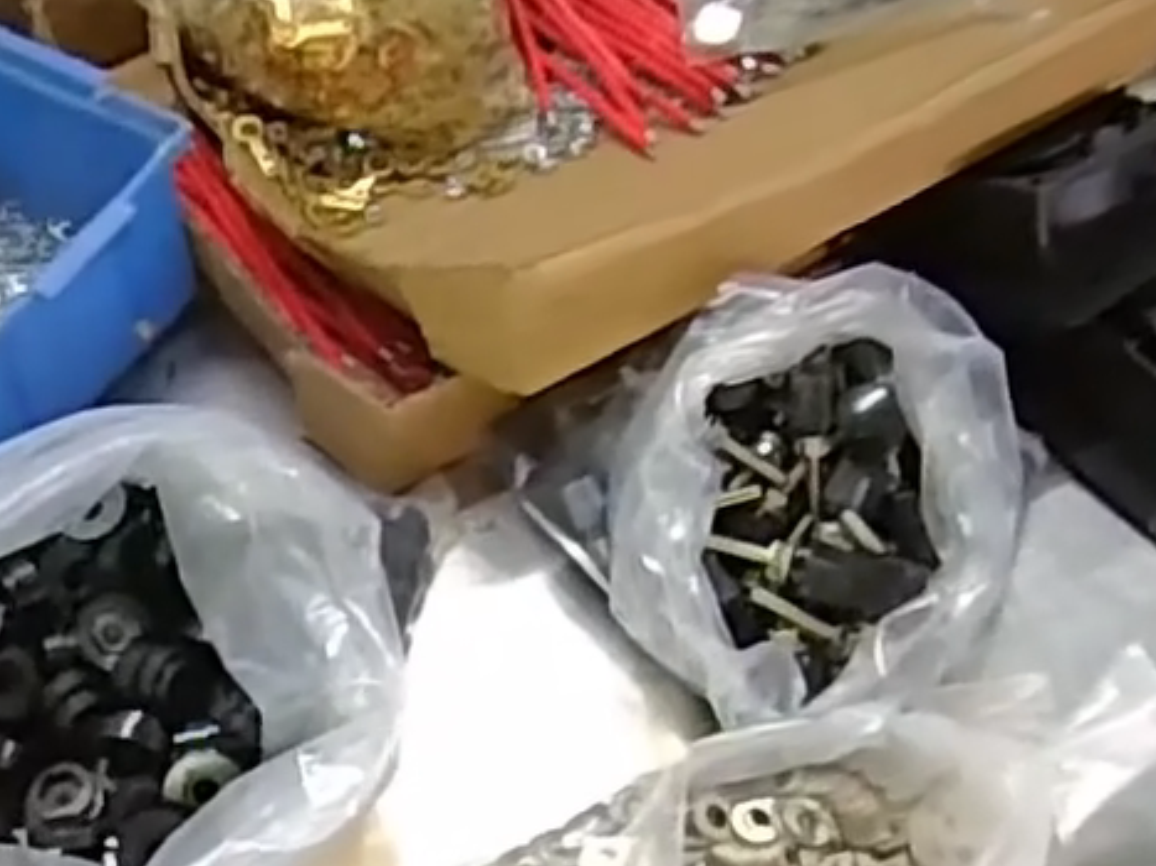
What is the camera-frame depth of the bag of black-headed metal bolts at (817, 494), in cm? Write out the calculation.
Opposite edges: (800, 278), (797, 716)
Physical span across the view ≈ 10.7 cm
Apparent span = √((800 - 797)² + (716 - 278)²) = 438 px
Focal length ≈ 1540 px
Distance from the camera = focal length × physical span / apparent span = 1540 × 10.7 / 438 = 37.6 cm
